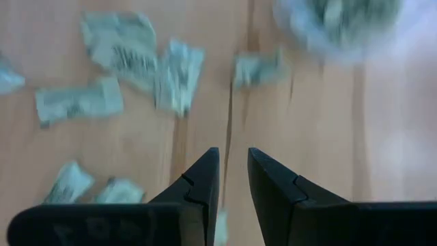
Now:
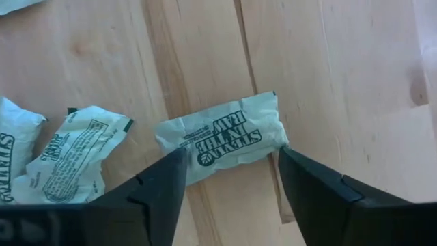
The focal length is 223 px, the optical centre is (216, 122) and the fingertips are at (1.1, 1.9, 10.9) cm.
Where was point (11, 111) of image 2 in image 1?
[76, 173]
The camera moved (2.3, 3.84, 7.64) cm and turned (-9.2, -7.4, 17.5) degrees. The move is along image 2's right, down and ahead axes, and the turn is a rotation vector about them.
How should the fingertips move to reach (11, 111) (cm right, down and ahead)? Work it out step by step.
Match in image 1: (76, 173)
Lens distortion: small
With the camera's turn undone = (76, 173) rotated by (9.2, 7.4, -17.5) degrees = (131, 166)
Disparity in x = 131 − 11 = 120 px
Pixels from centre = 131 − 216 = -85 px
Depth = (focal length × move right − pixels from centre × move ahead) ÷ disparity = (223 × 2.3 − (-85) × 7.64) ÷ 120 = (512.9 − (-649.4)) ÷ 120 = 1162.3 ÷ 120 = 9.7 cm
Right of the camera = (x − centre x) × depth ÷ focal length = (11 − 216) × 9.7 ÷ 223 = -8.9 cm
Down from the camera = (y − centre y) × depth ÷ focal length = (111 − 122) × 9.7 ÷ 223 = -0.5 cm
Offset = (right, down, depth) − fingertips = (-8.9, -0.5, 9.7) − (1.1, 1.9, 10.9) = (-10.0, -2.4, -1.2) cm
Between the fingers? no
